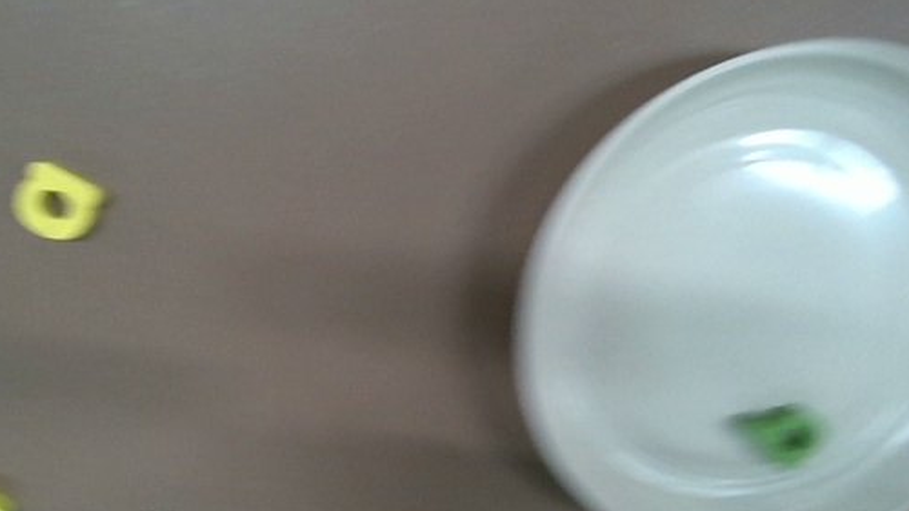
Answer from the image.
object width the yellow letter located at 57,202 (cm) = 2.8
